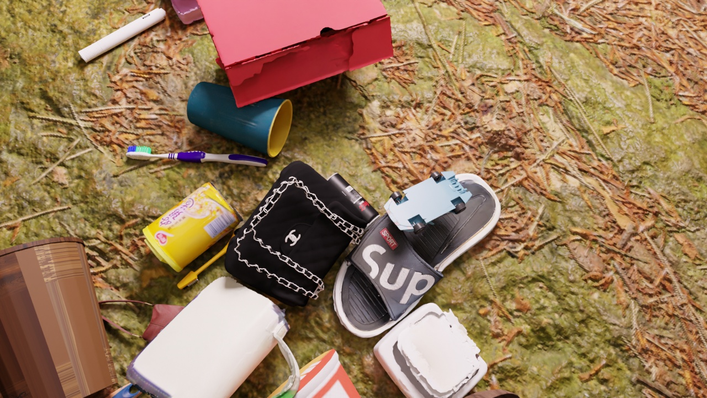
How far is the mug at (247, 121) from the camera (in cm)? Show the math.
Endpoints: (186, 107), (290, 130)
Real size ~ 13.9 cm
Apparent size = sqrt((290 - 186)**2 + (130 - 107)**2) = 107 px
Focal length ~ 510 px
Depth = focal length * real size / apparent size = 510 * 13.9 / 107 = 66.3 cm
